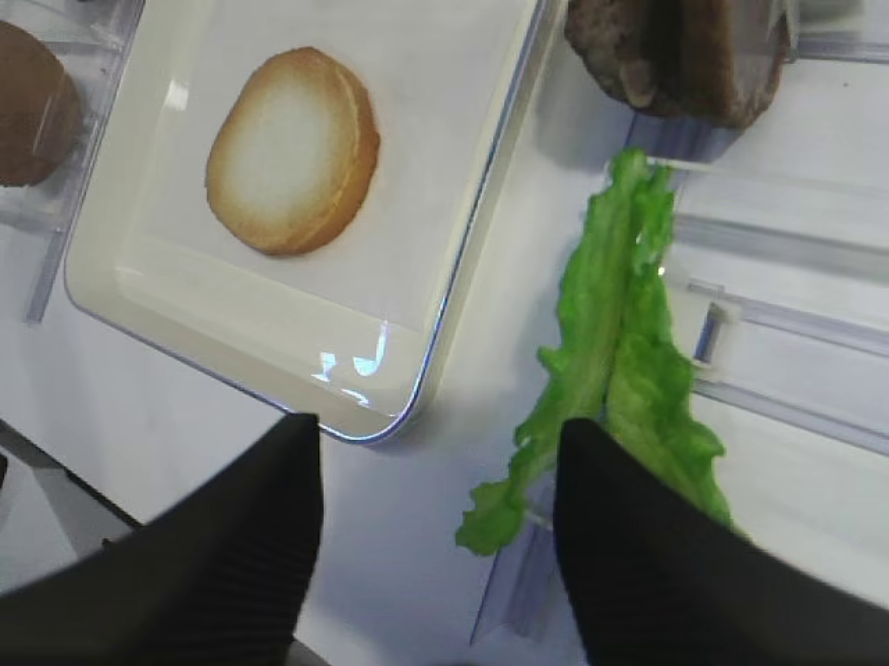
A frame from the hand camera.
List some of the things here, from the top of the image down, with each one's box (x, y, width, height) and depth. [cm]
1. white tray: [67, 0, 489, 443], 30.3 cm
2. clear plastic holder: [0, 0, 143, 323], 44.6 cm
3. clear plastic holder: [474, 0, 415, 655], 22.0 cm
4. bread bun: [0, 21, 82, 165], 41.1 cm
5. bread bun: [207, 47, 174, 208], 31.2 cm
6. green lettuce leaf: [457, 150, 274, 405], 15.9 cm

